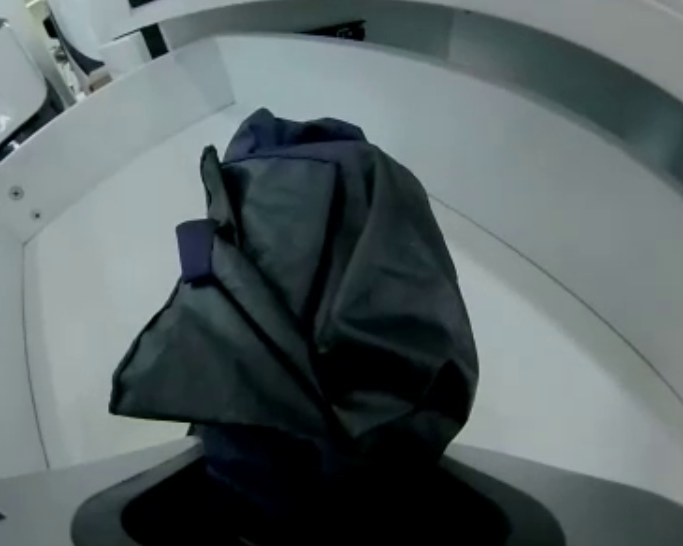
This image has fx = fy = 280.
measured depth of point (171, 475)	6 cm
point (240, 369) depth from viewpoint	7 cm
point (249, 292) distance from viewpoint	7 cm
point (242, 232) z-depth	8 cm
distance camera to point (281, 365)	7 cm
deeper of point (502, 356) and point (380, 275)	point (502, 356)
